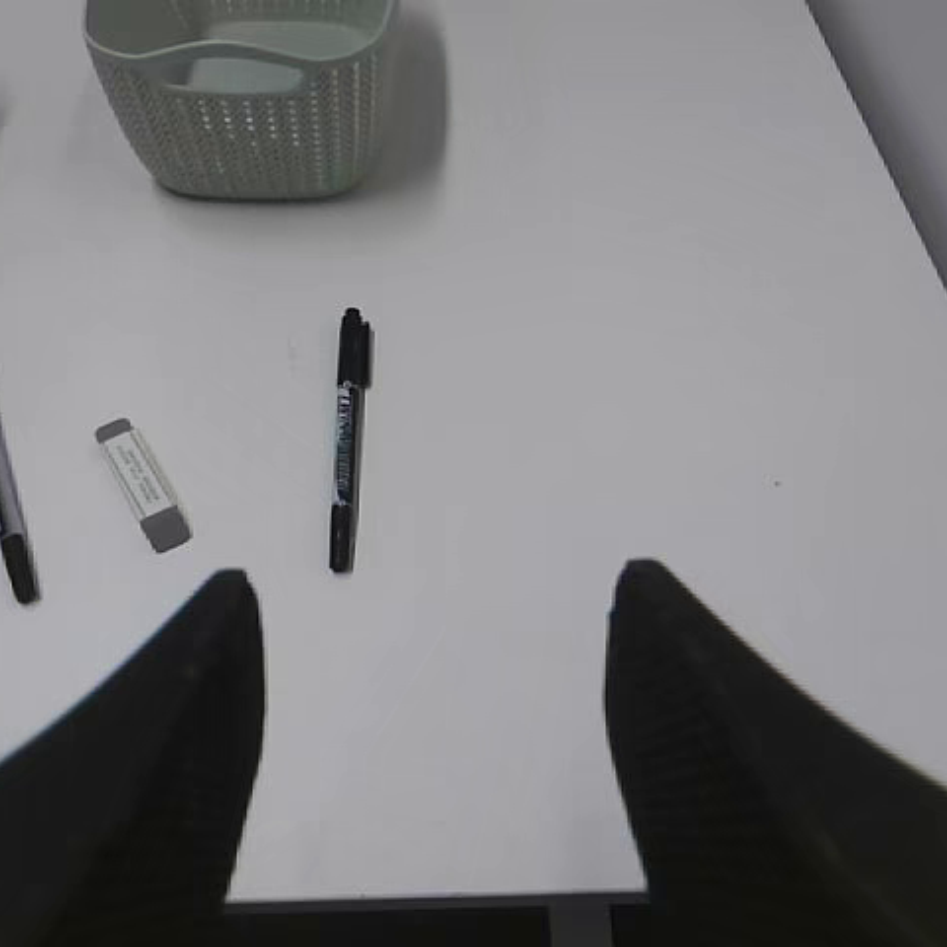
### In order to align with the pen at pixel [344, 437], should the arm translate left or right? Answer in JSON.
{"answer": "left"}

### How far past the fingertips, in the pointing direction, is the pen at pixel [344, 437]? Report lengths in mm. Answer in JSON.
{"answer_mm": 272}

